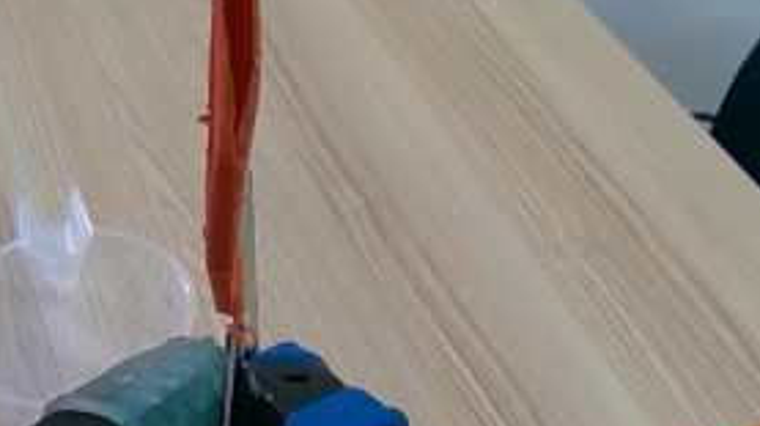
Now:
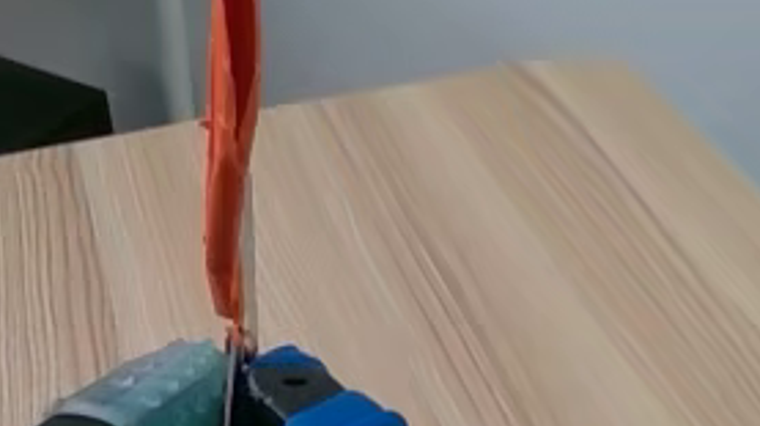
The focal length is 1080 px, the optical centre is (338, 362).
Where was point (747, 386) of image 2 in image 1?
[460, 43]
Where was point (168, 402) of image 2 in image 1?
on the gripper
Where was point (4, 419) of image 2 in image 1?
out of view
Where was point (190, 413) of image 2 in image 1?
on the gripper
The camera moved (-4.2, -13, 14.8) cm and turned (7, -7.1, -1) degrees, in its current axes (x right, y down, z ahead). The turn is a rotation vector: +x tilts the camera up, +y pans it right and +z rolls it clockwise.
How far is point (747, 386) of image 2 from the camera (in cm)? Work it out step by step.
In image 1: (460, 43)
Lens distortion: small
With the camera's turn undone = (460, 43) rotated by (-7, 7.1, 1) degrees = (597, 180)
Disparity in y = 180 - 386 = -206 px
Pixels from centre = 180 - 362 = -182 px
Depth = (focal length * move down - pixels from centre * move ahead) / disparity = (1080 * (-13) - (-182) * 14.8) / (-206) = (-14040 - (-2693.6)) / (-206) = -11346.4 / (-206) = 55.1 cm
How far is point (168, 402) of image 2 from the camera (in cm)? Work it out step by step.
In image 1: it moves with the camera, so can't triangulate
Depth by eye: about 10.8 cm
